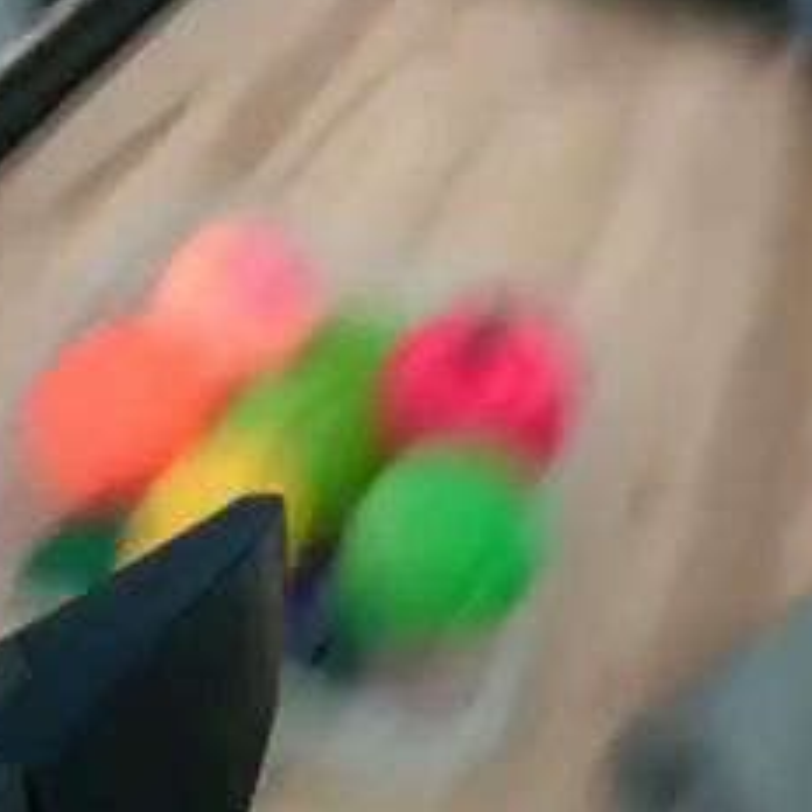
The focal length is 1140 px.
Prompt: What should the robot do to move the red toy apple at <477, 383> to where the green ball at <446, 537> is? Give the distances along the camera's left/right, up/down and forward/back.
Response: Left by 0.3 inches; down by 1.5 inches; back by 1.5 inches

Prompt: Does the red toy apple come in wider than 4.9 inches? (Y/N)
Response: N

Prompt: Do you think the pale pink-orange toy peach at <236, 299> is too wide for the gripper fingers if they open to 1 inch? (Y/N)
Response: Y

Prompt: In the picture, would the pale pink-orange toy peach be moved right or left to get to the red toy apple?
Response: Right

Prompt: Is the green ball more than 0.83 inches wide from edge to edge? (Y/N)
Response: Y

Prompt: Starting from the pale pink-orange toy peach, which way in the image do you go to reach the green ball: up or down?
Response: Down

